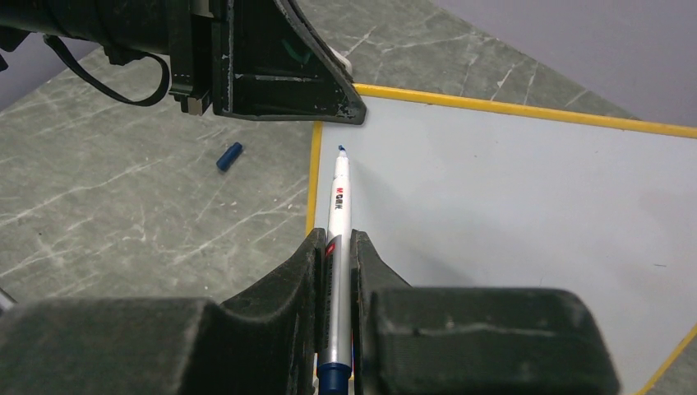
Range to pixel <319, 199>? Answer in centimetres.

approximately 26 centimetres

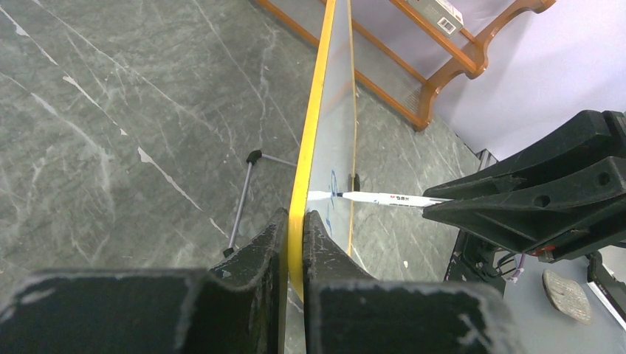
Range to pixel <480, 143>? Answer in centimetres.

approximately 83 centimetres

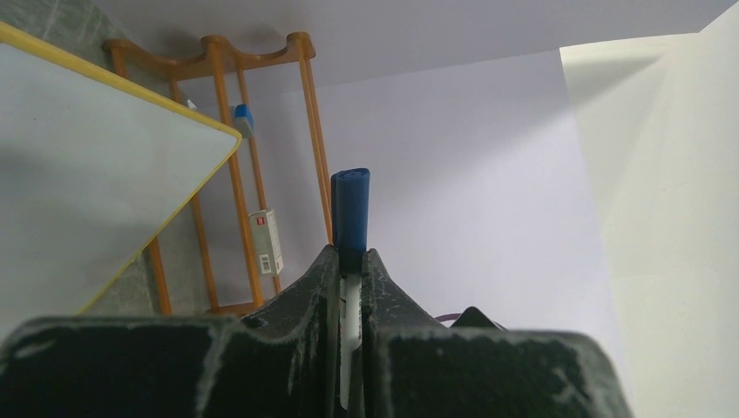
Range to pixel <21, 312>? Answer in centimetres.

approximately 31 centimetres

